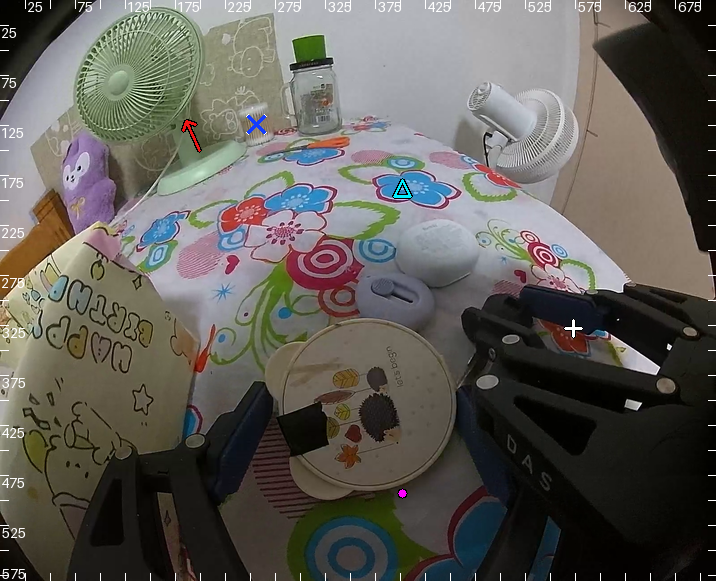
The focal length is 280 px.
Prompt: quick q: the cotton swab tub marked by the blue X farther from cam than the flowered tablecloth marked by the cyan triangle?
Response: yep

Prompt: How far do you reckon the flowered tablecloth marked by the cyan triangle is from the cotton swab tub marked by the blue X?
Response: Just about 34.4 centimeters.

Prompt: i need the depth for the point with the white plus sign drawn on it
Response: That's 10.8 centimeters.

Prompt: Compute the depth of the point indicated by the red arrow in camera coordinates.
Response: 29.3 centimeters from the camera.

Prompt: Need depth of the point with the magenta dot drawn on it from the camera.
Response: 9.5 centimeters or so.

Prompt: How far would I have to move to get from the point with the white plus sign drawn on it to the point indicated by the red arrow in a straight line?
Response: About 53.0 centimeters.

